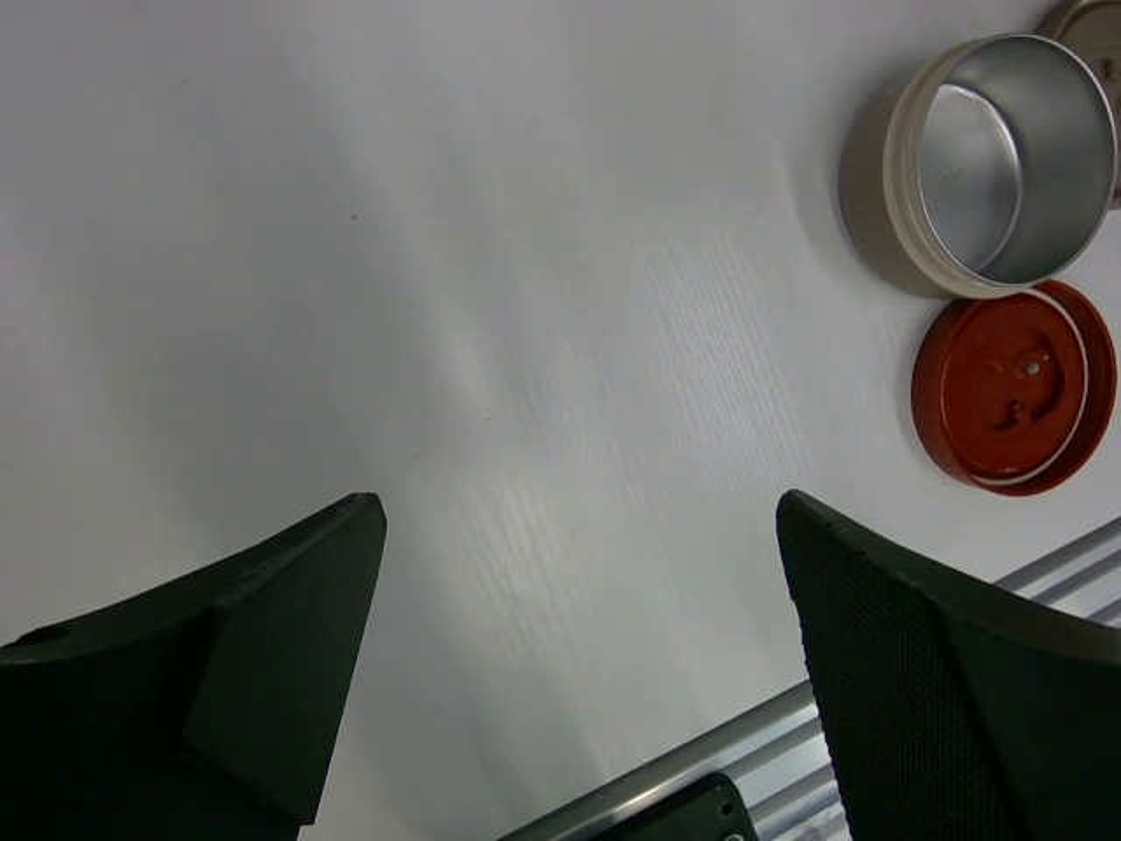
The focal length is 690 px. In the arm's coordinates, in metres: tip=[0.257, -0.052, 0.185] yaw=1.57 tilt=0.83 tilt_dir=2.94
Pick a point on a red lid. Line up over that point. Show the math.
Red lid: at (1013, 384)
Spot straight below the gripper: (498, 442)
Error right in the picture ≈ 0.282 m
Error up in the picture ≈ 0.024 m
Picture right, in the arm's axes = (cos(yaw), sin(yaw)) = (cos(1.57), sin(1.57)) = (0.001, 1.000)
Picture up, in the arm's axes = (-sin(yaw), cos(yaw)) = (-1.000, 0.001)
Move = error right · picture right + error up · picture up = 0.282 · (0.001, 1.000) + 0.024 · (-1.000, 0.001) = (-0.024, 0.282) m
New position = tip + move = (0.257, -0.052) + (-0.024, 0.282) = (0.233, 0.230) m
Length of the move = √((-0.024)² + 0.282²) = 0.283 m
Lined up to begin with (within 0.02 m)? 0.283 ≥ 0.02, so no
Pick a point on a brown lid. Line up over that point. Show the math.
Brown lid: at (1079, 35)
Spot straight below the gripper: (498, 442)
Error right in the picture ≈ 0.306 m
Error up in the picture ≈ 0.207 m
Picture right, in the arm's axes = (cos(yaw), sin(yaw)) = (cos(1.57), sin(1.57)) = (0.001, 1.000)
Picture up, in the arm's axes = (-sin(yaw), cos(yaw)) = (-1.000, 0.001)
Move = error right · picture right + error up · picture up = 0.306 · (0.001, 1.000) + 0.207 · (-1.000, 0.001) = (-0.207, 0.306) m
New position = tip + move = (0.257, -0.052) + (-0.207, 0.306) = (0.050, 0.254) m
Length of the move = √((-0.207)² + 0.306²) = 0.369 m
Lined up to begin with (within 0.02 m)? 0.369 ≥ 0.02, so no
